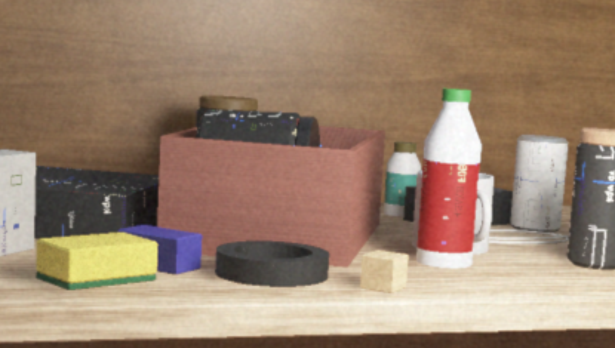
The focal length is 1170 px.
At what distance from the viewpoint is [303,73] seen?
1.731m

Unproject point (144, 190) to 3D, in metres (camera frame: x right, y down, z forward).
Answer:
(-0.178, 0.018, 1.302)

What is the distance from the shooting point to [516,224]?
4.933ft

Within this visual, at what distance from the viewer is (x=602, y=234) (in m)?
1.243

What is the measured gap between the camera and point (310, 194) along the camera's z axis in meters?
1.193

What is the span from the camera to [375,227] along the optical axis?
4.740 feet

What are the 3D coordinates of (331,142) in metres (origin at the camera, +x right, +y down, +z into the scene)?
(0.030, -0.039, 1.481)

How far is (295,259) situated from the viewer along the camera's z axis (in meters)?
1.094

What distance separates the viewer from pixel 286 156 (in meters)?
1.193

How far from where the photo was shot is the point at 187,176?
1.213 metres

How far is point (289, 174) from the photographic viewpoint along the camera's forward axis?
1195mm
